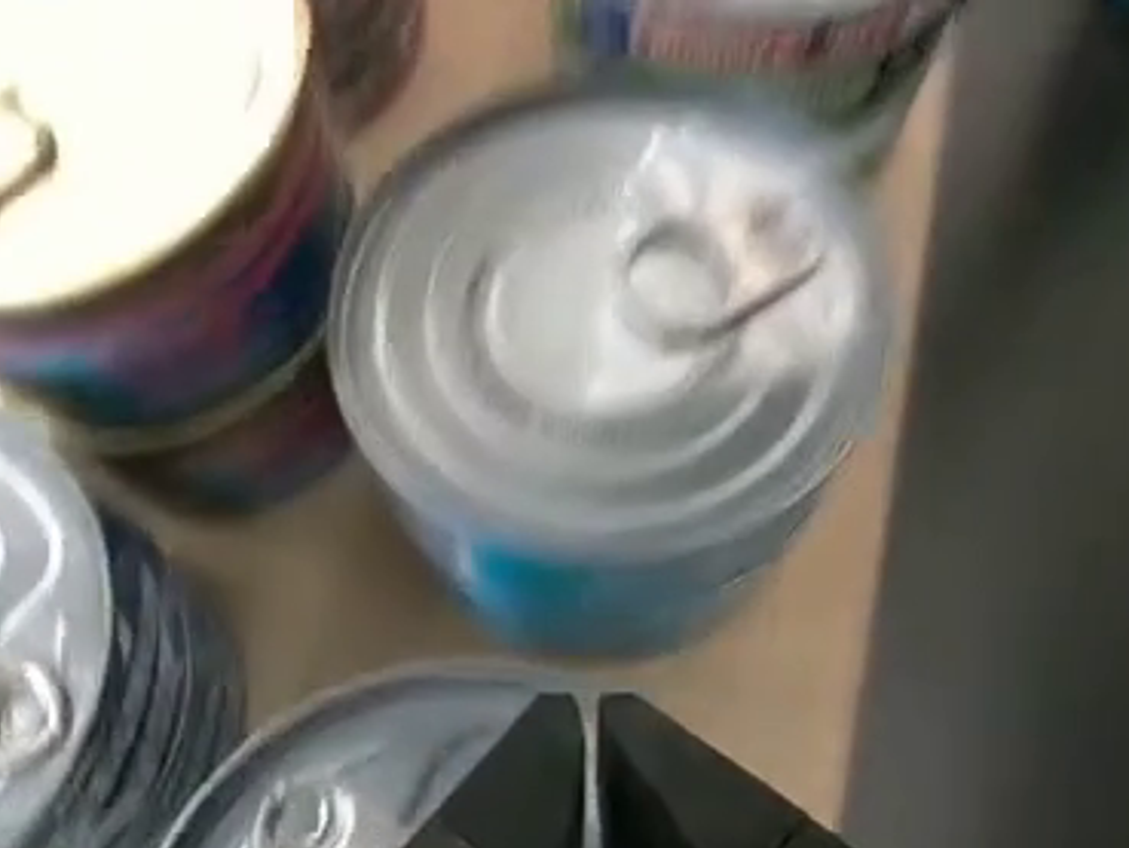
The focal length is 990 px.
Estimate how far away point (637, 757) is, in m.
0.086
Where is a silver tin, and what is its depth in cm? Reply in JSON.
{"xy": [344, 776], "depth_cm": 12.9}
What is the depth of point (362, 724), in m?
0.133
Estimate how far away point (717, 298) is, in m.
0.149
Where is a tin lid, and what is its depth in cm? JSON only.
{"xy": [10, 142], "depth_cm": 14.4}
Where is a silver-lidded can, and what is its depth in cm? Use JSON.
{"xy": [607, 338], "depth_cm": 14.8}
